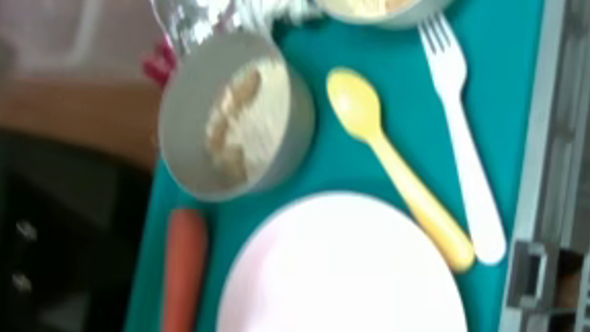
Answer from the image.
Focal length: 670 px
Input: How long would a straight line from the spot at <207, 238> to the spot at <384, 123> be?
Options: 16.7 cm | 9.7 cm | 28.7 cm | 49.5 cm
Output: 16.7 cm
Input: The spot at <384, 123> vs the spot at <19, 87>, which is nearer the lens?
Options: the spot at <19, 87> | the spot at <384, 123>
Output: the spot at <384, 123>
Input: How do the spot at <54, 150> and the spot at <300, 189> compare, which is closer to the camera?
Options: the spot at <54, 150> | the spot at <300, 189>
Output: the spot at <300, 189>
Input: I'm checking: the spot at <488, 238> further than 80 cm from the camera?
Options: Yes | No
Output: No
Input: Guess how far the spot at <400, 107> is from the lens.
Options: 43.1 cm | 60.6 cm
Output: 43.1 cm
